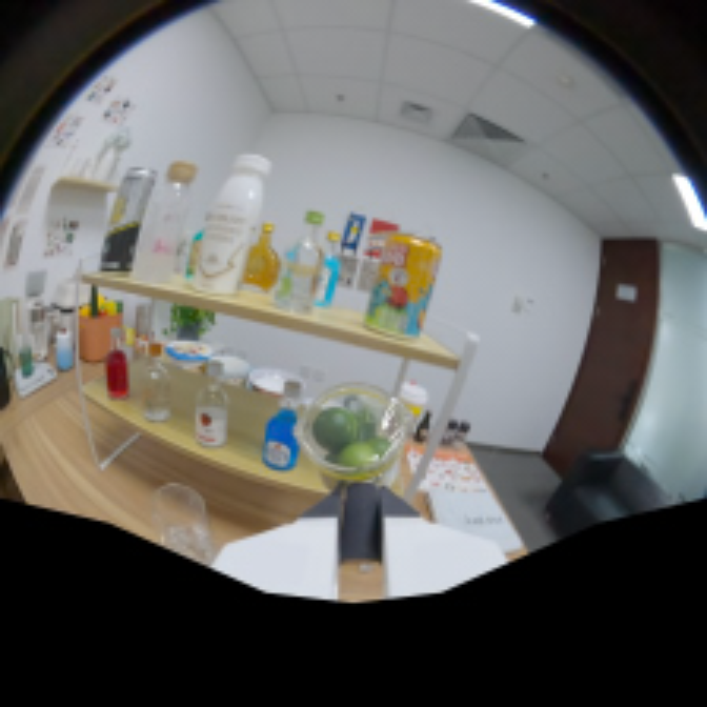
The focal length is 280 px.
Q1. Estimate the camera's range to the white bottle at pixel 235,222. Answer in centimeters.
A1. 21.6 centimeters.

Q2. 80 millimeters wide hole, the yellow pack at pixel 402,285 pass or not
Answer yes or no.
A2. Yes.

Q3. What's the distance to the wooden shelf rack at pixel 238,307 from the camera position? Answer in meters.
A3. 0.218 meters.

